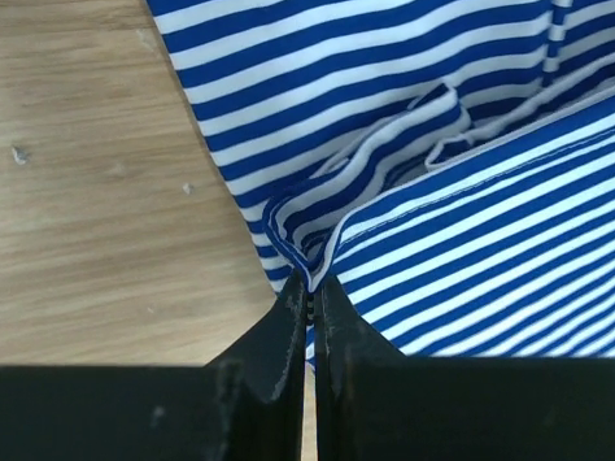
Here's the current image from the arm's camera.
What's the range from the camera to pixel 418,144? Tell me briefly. 154 mm or so.
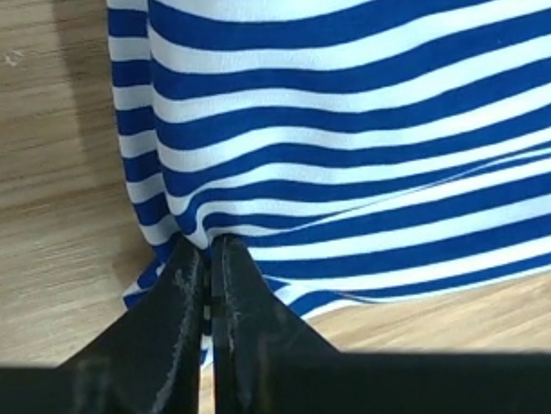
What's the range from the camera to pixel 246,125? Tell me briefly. 130 mm or so.
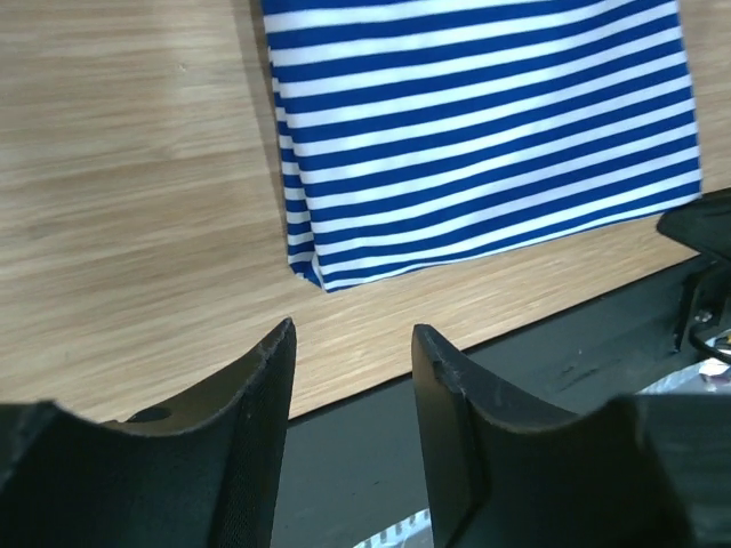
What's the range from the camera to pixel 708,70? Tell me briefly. 265 mm or so.
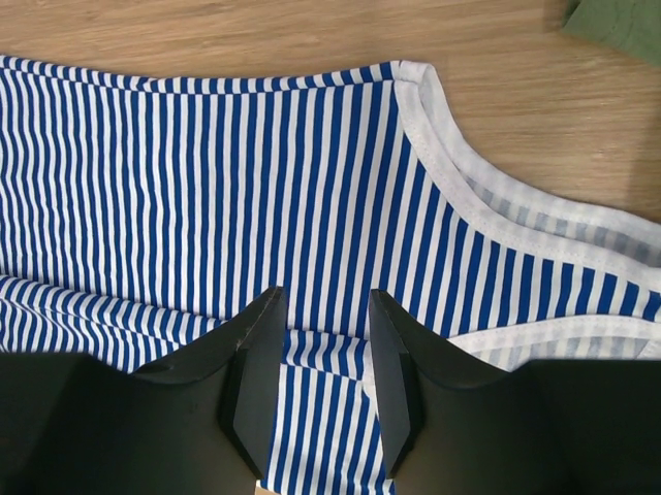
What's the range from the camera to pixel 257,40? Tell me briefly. 217 mm or so.
